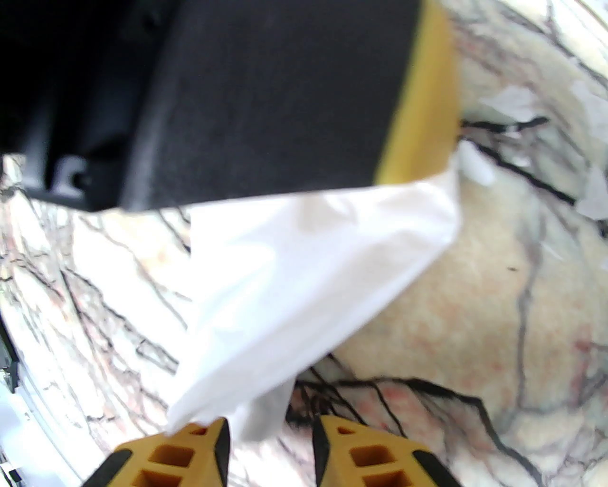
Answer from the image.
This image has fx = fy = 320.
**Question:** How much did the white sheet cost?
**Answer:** I can't tell from the photo.

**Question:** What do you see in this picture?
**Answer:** I see a thin white sheet next to a black and yellow object on a veined, marble-look surface, with small white scraps at the right and my yellow and black gripper fingers at the bottom.

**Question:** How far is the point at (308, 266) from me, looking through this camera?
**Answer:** about 3.2 inches

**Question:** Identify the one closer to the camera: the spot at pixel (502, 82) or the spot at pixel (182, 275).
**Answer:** the spot at pixel (502, 82)

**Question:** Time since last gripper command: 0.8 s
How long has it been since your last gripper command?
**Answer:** 0.8 s

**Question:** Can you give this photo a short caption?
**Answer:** A gripper over a marble-patterned surface with a crumpled white sheet and torn scraps.

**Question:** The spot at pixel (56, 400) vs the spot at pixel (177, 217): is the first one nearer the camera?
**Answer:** no

